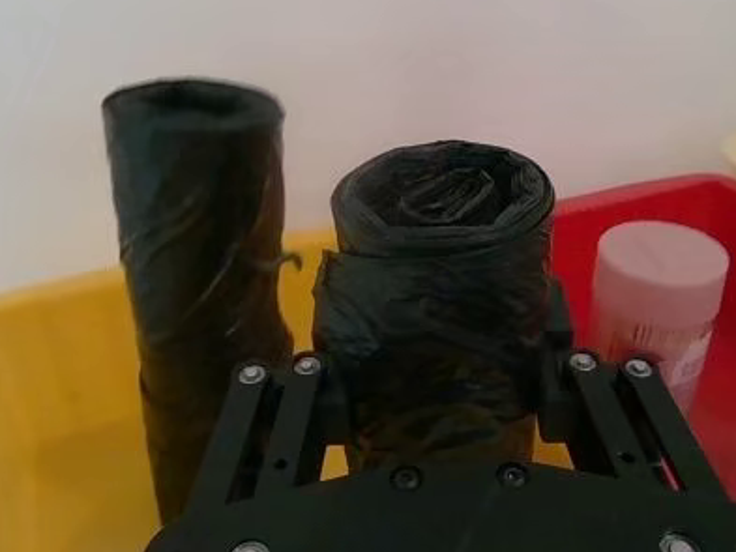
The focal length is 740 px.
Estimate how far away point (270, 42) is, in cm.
35.1
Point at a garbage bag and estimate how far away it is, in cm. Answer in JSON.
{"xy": [191, 143], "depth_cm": 19.0}
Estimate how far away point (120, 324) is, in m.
0.30
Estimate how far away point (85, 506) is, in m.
0.28
